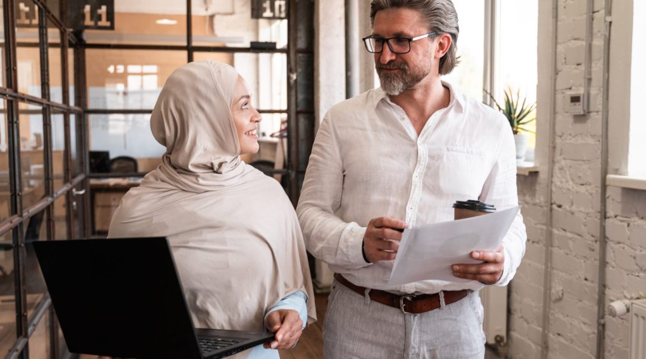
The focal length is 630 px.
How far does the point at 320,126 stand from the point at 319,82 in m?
3.61

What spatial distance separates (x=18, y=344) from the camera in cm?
239

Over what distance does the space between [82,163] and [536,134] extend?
3.48 m

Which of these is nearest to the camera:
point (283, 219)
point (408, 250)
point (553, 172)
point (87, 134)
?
point (408, 250)

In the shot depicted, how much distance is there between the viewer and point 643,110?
2194mm

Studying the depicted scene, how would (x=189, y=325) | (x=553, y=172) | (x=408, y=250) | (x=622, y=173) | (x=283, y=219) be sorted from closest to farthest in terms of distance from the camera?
(x=189, y=325) → (x=408, y=250) → (x=283, y=219) → (x=622, y=173) → (x=553, y=172)

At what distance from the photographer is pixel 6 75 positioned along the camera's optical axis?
229 cm

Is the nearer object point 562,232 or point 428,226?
point 428,226

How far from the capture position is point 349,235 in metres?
1.61

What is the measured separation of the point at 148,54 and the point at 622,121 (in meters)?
3.93

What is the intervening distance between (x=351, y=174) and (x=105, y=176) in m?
3.90

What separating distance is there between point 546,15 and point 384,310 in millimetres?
1614

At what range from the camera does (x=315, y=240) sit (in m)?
1.70

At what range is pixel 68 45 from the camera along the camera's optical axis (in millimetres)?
4222

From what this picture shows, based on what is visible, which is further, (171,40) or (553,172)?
(171,40)

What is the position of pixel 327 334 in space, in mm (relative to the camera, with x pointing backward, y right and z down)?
(-1797, 13, 439)

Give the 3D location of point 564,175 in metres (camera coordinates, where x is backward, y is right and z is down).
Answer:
(-2.58, 0.97, -0.02)

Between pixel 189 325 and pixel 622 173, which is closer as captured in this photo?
pixel 189 325

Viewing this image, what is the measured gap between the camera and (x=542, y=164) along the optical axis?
8.90 feet

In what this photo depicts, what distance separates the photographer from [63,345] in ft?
11.9

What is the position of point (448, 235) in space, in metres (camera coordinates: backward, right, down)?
(-1.31, 0.26, 0.12)

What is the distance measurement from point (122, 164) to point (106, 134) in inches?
10.9

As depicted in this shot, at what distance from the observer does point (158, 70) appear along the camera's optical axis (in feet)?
17.1
